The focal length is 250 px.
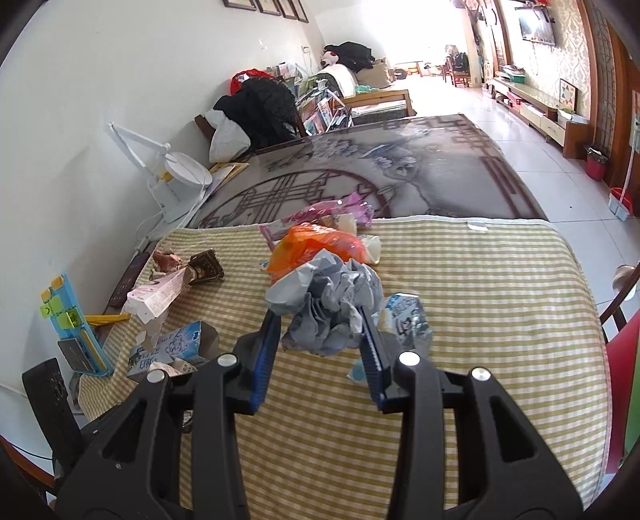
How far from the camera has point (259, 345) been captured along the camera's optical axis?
0.086 m

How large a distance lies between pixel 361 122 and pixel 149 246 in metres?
1.700

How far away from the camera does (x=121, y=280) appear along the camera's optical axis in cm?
46.9

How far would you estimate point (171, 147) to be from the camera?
26.82 inches

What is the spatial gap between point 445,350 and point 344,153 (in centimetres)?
45.7

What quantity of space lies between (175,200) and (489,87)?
163.86 inches

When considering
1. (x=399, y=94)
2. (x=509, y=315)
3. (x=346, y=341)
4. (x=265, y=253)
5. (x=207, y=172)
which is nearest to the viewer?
(x=346, y=341)

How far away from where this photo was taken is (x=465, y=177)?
0.333 m

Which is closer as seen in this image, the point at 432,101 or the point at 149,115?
the point at 149,115

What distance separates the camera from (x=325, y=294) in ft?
0.357

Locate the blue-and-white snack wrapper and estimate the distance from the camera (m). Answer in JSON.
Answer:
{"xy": [408, 320], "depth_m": 0.184}

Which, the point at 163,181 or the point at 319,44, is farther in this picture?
the point at 319,44

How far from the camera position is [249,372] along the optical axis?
7.3 cm

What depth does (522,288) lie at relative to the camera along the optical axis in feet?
0.603

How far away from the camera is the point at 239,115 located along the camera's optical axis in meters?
0.769

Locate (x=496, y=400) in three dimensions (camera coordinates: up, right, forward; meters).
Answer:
(-0.045, 0.053, 0.048)

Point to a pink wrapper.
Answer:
(328, 212)

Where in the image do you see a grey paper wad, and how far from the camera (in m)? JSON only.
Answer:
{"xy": [328, 312], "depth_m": 0.109}

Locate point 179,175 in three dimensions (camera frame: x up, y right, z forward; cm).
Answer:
(19.6, -36.2, 54.9)

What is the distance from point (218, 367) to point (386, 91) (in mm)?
2142
